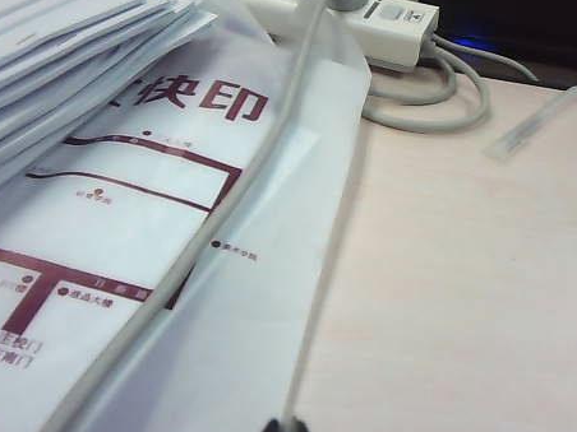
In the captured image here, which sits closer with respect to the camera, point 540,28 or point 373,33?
point 373,33

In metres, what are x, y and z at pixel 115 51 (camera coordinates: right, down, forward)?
(-0.092, -0.088, 0.317)

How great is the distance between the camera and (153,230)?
266mm

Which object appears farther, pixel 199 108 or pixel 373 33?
pixel 373 33

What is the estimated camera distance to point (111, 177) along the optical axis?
28.9 cm

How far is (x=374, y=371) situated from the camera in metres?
0.247

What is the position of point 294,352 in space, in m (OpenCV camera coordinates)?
(0.003, 0.057, 0.243)

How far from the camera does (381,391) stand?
23.9cm

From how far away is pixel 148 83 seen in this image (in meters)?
0.350

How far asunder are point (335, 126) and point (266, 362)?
16.9 centimetres

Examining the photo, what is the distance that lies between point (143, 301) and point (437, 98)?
290 millimetres

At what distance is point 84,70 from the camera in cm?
30.1

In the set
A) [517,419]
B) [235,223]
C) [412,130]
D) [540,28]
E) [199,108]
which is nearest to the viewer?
[517,419]

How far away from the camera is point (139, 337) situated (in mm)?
232

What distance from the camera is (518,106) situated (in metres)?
0.445

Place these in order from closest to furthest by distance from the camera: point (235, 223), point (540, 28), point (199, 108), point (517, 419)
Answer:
point (517, 419) < point (235, 223) < point (199, 108) < point (540, 28)

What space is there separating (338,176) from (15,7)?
18.8 centimetres

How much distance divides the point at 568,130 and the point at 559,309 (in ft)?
0.631

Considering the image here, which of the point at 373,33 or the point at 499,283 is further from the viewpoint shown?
the point at 373,33

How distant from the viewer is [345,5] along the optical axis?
1.490 feet

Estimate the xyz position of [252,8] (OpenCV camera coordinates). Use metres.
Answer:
(-0.029, -0.170, 0.473)

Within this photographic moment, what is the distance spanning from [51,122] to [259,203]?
10.5 cm

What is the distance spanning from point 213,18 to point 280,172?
0.430 feet
